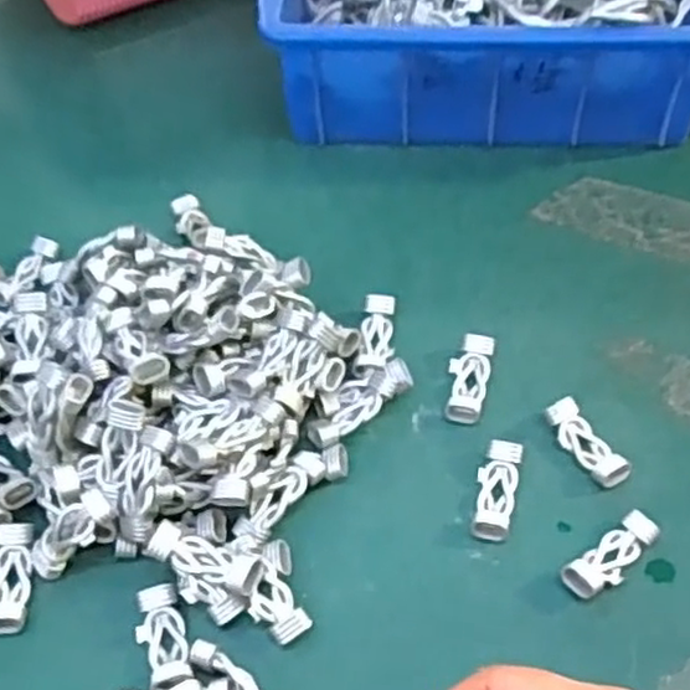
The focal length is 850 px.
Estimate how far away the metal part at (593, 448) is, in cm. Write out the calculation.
Endpoints: (551, 404), (621, 483)
Physical span: about 4.6 cm
Apparent span = sqrt((621 - 551)^2 + (483 - 404)^2) = 106 px
Distance = focal length * physical span / apparent span = 850 * 4.6 / 106 = 36.9 cm
